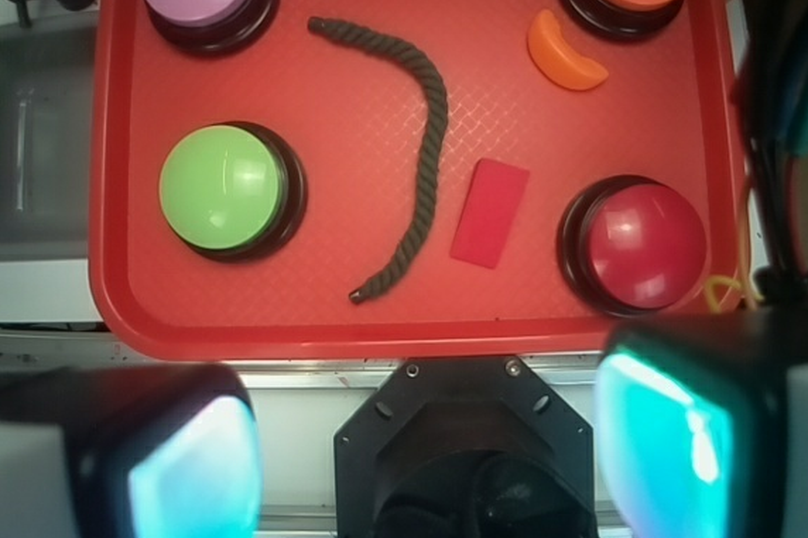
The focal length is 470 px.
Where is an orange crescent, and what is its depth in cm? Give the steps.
Location: (562, 55)
Opposite edges: (531, 26), (591, 89)
Span in pixels = sqrt((591 - 531)^2 + (89 - 26)^2) = 87 px
Physical span: about 5.5 cm
Distance from the camera = focal length * physical span / span in pixels = 470 * 5.5 / 87 = 29.7 cm
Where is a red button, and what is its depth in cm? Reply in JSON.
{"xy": [643, 243], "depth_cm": 25.9}
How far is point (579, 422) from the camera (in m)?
0.266
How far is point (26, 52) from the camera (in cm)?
30.8
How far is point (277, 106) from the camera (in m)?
0.289
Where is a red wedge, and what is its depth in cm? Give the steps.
Location: (489, 212)
Opposite edges: (473, 264), (504, 164)
Span in pixels = sqrt((504 - 473)^2 + (264 - 164)^2) = 105 px
Physical span: about 6.3 cm
Distance from the camera = focal length * physical span / span in pixels = 470 * 6.3 / 105 = 28.2 cm
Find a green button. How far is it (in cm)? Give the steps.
Location: (223, 188)
Opposite edges: (224, 124), (224, 253)
Span in pixels = 253 - 124 = 129 px
Physical span: about 7.1 cm
Distance from the camera = focal length * physical span / span in pixels = 470 * 7.1 / 129 = 25.9 cm
